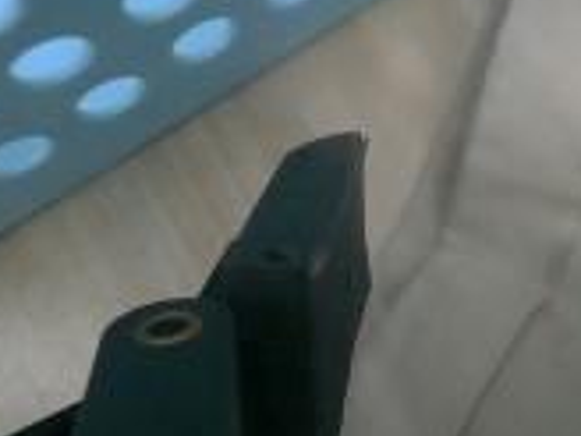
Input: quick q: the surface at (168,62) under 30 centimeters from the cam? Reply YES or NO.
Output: YES
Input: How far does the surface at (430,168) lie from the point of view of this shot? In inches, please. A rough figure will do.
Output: 5 inches
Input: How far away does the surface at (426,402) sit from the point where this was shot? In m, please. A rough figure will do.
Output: 0.10 meters
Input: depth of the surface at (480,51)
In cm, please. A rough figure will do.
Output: 12 centimeters
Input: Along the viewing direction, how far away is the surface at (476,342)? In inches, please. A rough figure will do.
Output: 4 inches
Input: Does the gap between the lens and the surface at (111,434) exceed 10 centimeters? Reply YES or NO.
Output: NO
